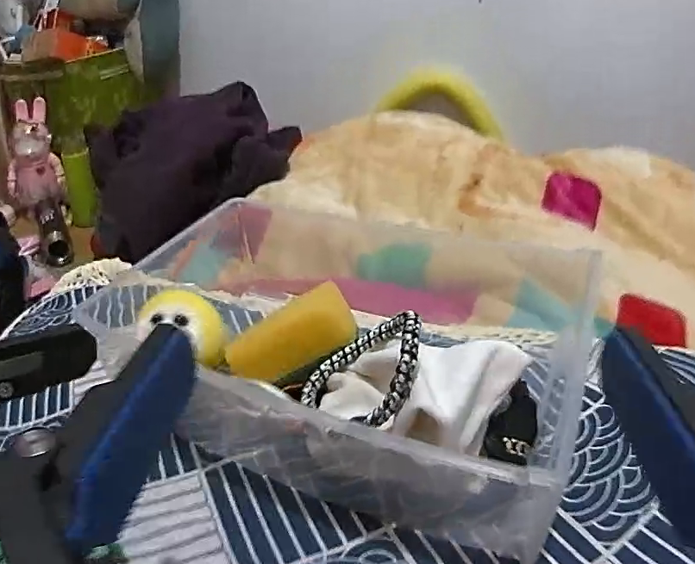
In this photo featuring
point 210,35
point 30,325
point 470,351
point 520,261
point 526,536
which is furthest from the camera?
point 210,35

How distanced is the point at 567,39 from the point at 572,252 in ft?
4.14

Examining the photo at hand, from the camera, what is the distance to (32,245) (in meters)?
0.89

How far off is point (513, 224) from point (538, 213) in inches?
1.99

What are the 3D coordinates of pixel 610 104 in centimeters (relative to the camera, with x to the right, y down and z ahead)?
(74.5, -48.6, 131.7)

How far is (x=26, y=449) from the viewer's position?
75mm

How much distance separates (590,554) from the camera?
0.672 feet

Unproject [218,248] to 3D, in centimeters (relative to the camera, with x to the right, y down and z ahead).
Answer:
(-9.2, -2.2, 37.4)

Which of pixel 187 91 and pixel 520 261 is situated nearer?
pixel 520 261

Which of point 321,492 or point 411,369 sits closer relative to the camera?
point 411,369

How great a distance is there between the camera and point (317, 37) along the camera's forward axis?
4.914ft

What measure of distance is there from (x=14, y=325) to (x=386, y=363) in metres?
0.35

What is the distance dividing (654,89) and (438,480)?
57.79 inches

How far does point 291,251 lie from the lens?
0.38 meters

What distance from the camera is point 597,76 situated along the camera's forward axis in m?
1.29

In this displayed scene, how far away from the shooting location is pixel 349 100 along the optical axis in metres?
1.58

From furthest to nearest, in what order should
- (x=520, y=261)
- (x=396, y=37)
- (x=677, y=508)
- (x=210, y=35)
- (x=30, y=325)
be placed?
(x=210, y=35) > (x=396, y=37) > (x=30, y=325) > (x=520, y=261) > (x=677, y=508)

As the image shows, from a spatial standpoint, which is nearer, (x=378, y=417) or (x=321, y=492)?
(x=378, y=417)

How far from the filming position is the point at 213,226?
364 millimetres

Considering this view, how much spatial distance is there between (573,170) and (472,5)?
83.3 centimetres

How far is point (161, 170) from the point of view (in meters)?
0.73

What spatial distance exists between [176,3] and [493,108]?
1073 mm

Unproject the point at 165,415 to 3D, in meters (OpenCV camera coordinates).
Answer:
(-0.037, 0.028, 0.102)
